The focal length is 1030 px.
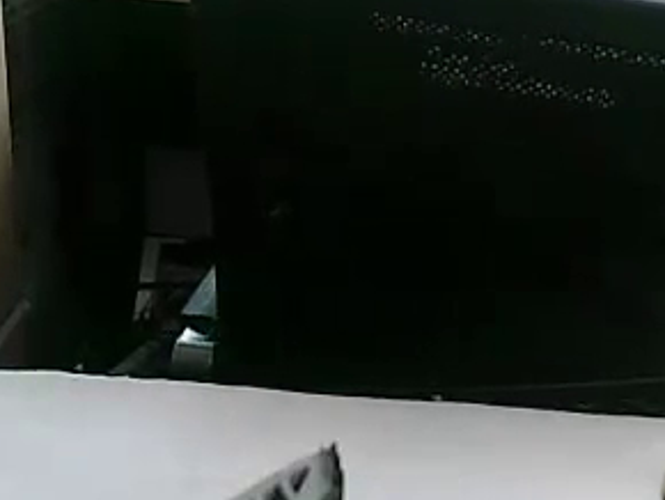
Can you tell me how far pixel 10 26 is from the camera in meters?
1.342

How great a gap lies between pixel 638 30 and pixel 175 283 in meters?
1.531

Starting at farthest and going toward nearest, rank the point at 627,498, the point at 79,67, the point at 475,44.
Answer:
the point at 79,67, the point at 475,44, the point at 627,498

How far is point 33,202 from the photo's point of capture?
4.794 ft

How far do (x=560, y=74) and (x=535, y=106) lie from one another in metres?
0.025

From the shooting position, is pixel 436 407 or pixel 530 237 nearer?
pixel 436 407

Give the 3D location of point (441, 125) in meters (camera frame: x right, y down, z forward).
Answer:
(0.057, -0.065, 0.537)

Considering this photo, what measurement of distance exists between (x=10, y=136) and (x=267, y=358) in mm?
791

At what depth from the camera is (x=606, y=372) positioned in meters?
0.647

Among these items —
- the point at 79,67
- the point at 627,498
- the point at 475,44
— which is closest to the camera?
the point at 627,498

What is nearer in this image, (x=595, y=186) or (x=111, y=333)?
(x=595, y=186)

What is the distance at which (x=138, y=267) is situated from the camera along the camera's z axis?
6.538 ft

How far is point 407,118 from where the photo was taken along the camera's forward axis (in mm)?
538

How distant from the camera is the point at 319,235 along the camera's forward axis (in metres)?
0.613

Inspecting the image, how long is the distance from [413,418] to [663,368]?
27.0 cm

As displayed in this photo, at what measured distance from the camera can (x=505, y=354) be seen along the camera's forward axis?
638mm

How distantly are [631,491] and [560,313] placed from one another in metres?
0.220

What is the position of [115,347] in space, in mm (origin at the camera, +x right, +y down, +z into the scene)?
(-371, 168, 1820)

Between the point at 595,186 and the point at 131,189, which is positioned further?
the point at 131,189

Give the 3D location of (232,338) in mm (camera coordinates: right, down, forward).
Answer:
(-66, 59, 692)

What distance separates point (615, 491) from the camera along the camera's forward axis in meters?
0.405

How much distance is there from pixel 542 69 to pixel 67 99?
119.7cm

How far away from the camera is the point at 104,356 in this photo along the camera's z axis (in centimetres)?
179.0
